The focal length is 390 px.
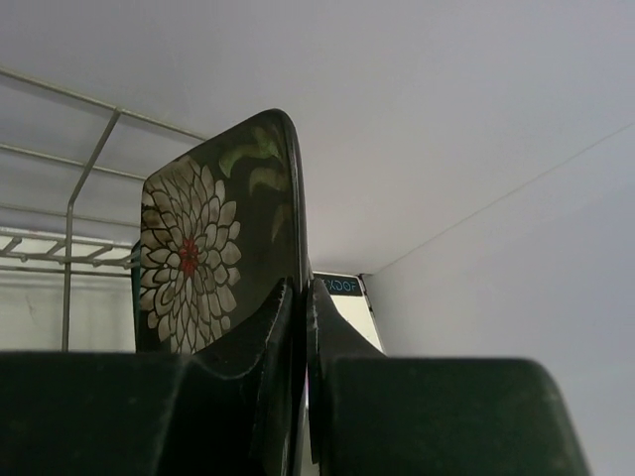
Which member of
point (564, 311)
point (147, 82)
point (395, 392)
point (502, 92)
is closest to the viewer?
point (395, 392)

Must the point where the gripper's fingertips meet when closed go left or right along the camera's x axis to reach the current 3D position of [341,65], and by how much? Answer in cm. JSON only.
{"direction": "right", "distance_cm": 2.4}

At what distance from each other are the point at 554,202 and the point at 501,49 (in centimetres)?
27.0

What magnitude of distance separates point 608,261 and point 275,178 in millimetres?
468

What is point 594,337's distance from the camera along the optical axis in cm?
45.5

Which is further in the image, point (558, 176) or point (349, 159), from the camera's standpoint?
point (558, 176)

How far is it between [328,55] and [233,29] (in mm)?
70

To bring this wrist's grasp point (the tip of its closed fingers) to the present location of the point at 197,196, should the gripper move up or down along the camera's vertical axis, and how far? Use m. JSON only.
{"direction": "up", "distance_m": 0.042}

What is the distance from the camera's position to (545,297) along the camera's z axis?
1.630 ft

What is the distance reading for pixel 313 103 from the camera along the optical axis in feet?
1.025

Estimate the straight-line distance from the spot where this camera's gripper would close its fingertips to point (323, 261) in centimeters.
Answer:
43.4

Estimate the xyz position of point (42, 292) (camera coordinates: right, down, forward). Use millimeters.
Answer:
(-229, 40, 319)

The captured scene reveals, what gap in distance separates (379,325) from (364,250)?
0.156 meters

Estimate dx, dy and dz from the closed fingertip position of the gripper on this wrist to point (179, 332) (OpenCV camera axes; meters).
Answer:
(-0.075, 0.035, 0.077)

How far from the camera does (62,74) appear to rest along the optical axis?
239 mm

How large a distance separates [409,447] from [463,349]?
1.927 feet

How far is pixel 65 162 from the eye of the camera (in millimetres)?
297

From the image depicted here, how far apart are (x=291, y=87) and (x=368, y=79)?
0.062 m

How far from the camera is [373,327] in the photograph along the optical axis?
61.6cm

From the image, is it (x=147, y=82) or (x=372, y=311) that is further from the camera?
(x=372, y=311)

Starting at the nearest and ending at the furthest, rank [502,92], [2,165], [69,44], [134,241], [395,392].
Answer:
[395,392] < [69,44] < [2,165] < [502,92] < [134,241]

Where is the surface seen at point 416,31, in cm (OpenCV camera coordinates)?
(7.0, -15.3, 27.6)

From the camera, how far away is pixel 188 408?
1.36 inches

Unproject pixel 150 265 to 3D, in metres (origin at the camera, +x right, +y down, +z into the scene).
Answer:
(-0.110, 0.014, 0.255)

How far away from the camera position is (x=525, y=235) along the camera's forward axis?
20.56 inches

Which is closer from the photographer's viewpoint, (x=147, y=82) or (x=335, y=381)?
(x=335, y=381)

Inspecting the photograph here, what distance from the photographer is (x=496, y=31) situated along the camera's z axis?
294mm
